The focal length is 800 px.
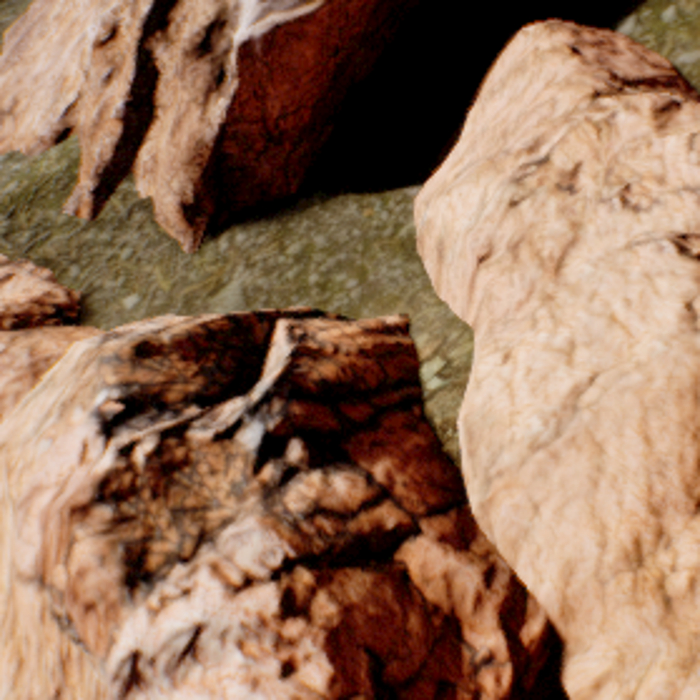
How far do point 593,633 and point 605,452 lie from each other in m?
3.35

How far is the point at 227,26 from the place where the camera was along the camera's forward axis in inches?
1182

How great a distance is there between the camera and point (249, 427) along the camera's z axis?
59.8ft

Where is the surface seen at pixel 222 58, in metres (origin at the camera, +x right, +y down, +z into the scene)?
(-4.69, -11.06, 29.97)

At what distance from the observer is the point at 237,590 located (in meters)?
16.2

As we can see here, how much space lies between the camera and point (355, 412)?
19.3 m

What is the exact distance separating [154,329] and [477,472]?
381 inches

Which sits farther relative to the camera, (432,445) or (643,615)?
(432,445)

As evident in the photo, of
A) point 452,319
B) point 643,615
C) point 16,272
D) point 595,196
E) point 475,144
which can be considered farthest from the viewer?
point 16,272

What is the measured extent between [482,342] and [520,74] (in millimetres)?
10416

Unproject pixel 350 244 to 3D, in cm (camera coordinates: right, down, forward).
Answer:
(12, -373, 2753)

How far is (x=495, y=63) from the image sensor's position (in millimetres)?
27705

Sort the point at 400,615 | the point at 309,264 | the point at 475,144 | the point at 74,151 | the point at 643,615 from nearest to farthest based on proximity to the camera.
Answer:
the point at 643,615
the point at 400,615
the point at 475,144
the point at 309,264
the point at 74,151

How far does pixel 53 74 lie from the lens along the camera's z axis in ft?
143

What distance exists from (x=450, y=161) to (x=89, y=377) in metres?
13.0

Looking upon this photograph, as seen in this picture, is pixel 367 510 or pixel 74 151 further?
pixel 74 151

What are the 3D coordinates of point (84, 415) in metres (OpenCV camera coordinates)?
(-6.12, 1.40, 20.04)

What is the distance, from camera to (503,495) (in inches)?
671

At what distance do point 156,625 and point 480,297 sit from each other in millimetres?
10747

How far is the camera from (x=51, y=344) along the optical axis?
97.3ft

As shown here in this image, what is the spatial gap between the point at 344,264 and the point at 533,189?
27.2 ft

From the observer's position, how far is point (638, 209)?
18036 mm

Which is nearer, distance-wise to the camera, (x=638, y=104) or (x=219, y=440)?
(x=219, y=440)
